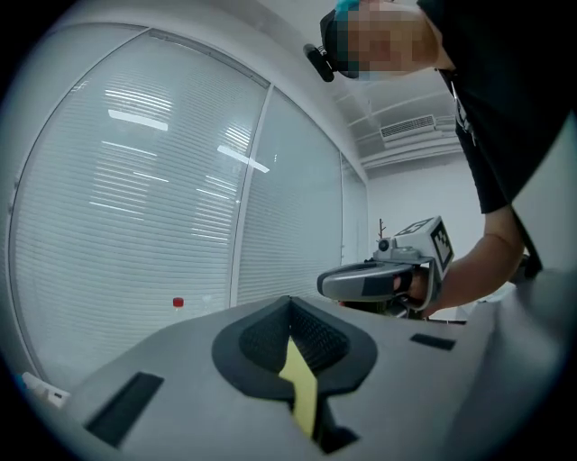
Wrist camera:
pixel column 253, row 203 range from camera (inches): 27.7
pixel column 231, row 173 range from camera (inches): 23.9
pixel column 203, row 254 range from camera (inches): 20.0
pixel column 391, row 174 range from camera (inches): 78.6
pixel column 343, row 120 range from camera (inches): 71.1
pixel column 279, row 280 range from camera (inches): 31.5
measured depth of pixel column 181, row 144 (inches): 17.0
